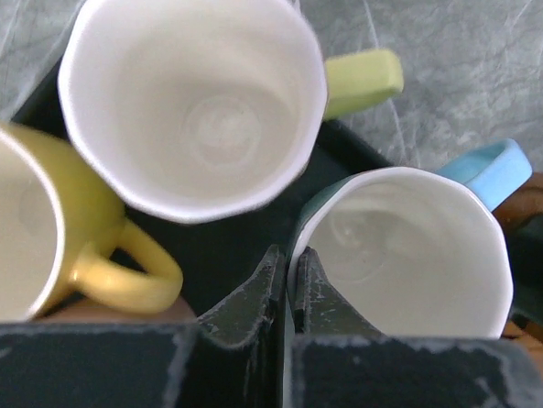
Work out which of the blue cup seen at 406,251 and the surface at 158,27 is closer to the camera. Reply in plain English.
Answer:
Of the blue cup seen at 406,251 and the surface at 158,27, nearest the camera position is the surface at 158,27.
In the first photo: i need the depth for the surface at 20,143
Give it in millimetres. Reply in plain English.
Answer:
In camera coordinates, the surface at 20,143 has a depth of 138 mm.
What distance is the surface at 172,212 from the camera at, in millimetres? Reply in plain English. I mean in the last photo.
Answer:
Judging by eye, the surface at 172,212 is 128 mm from the camera.
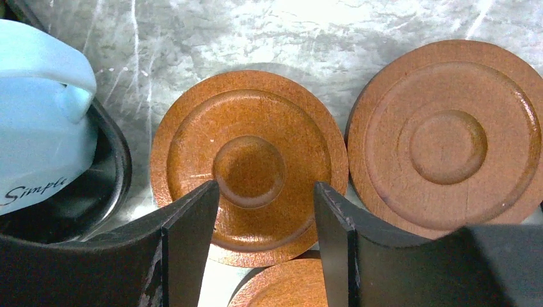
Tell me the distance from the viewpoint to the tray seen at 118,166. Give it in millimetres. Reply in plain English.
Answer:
Along the camera's viewing axis, the tray seen at 118,166 is 144 mm out.
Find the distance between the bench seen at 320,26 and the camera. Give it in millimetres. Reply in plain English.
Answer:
The estimated depth of the bench seen at 320,26 from the camera is 155 mm.
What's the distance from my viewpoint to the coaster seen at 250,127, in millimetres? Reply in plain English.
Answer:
From the viewpoint of this photo, the coaster seen at 250,127 is 155 mm away.
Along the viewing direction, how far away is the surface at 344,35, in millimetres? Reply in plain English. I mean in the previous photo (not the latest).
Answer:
The distance between the camera and the surface at 344,35 comes out to 241 mm.
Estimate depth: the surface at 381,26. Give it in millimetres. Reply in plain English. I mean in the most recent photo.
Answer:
The range from the camera to the surface at 381,26 is 153 mm.
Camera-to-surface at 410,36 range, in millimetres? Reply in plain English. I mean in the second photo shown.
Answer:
The surface at 410,36 sits 152 mm from the camera.
